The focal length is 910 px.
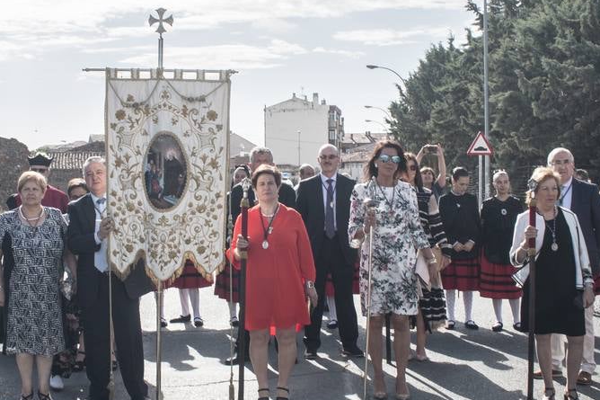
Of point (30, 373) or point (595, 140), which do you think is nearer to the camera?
point (30, 373)

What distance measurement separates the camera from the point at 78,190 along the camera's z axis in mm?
8314

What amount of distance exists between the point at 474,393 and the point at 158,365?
271 centimetres

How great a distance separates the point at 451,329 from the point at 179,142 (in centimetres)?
528

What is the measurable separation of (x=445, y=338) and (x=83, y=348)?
4251 mm

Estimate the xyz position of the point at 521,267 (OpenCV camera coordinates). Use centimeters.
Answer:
(183, 56, 768)

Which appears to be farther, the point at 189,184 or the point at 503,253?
the point at 503,253

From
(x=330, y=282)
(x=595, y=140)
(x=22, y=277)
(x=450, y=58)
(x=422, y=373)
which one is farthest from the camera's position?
(x=450, y=58)

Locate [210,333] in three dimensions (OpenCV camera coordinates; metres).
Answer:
(-1.08, 1.61, 10.93)

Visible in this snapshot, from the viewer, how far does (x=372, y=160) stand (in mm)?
7615

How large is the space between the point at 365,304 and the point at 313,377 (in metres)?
1.29

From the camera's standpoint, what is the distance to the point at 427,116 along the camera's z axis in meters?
51.0

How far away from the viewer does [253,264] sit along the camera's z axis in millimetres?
7323

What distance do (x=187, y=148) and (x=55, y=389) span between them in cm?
249

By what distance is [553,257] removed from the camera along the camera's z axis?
7.56 metres

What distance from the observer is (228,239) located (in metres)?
10.6

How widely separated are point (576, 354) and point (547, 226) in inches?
41.0

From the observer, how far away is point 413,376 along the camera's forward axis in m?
8.53

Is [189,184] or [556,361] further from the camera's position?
[556,361]

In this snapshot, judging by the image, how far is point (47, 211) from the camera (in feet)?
23.7

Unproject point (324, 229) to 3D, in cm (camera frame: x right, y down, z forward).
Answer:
(26, 31, 970)

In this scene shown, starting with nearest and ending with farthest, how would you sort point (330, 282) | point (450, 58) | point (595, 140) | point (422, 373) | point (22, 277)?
point (22, 277), point (422, 373), point (330, 282), point (595, 140), point (450, 58)

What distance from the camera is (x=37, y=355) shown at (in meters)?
7.04
